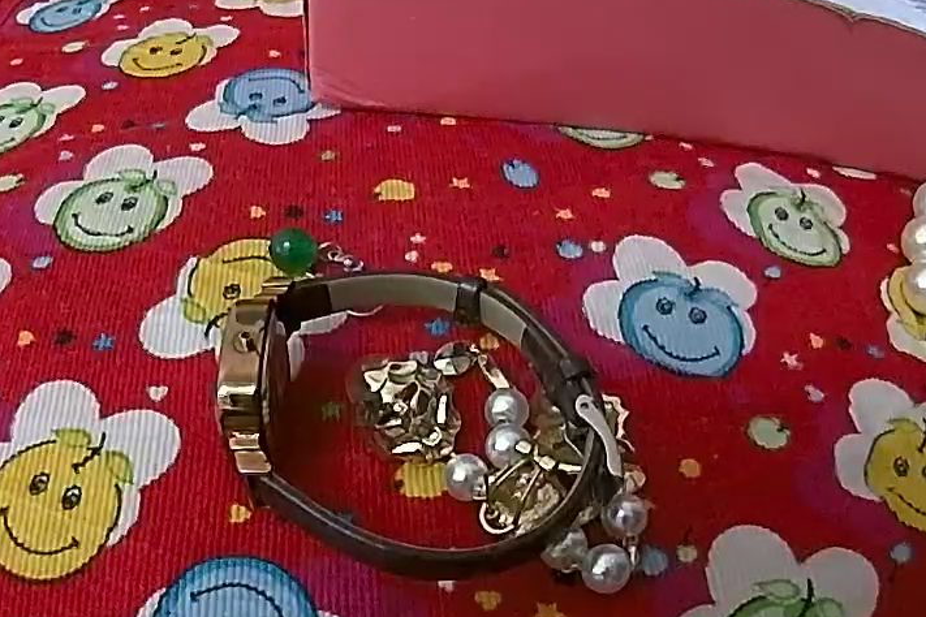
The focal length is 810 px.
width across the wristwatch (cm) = 6.2
